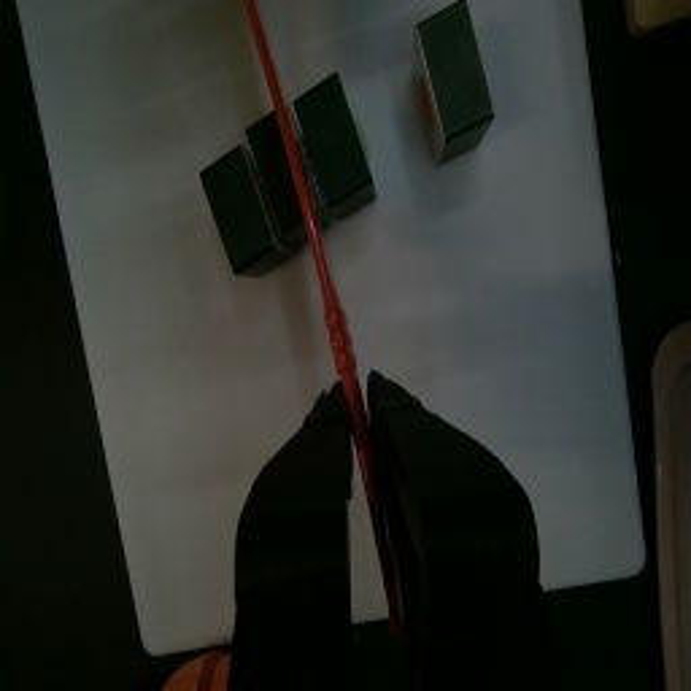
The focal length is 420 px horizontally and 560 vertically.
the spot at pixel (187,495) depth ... 0.226 m
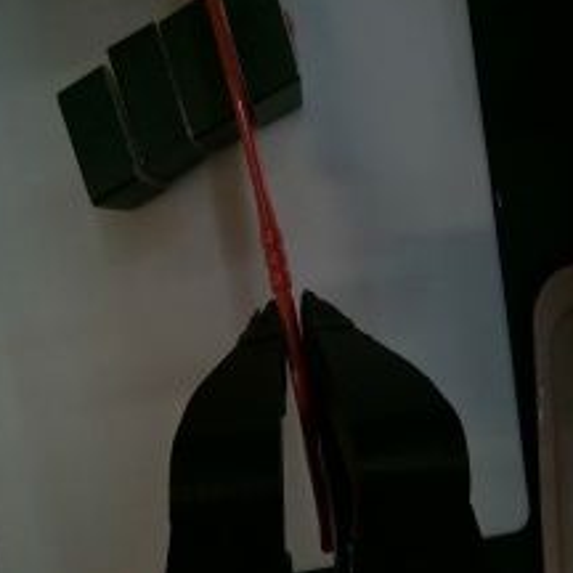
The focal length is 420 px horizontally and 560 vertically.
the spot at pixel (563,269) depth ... 0.182 m
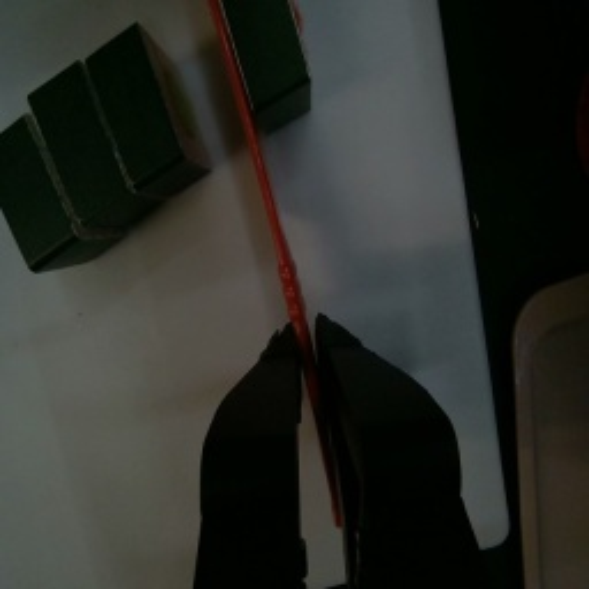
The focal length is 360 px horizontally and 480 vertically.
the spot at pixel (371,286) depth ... 0.157 m
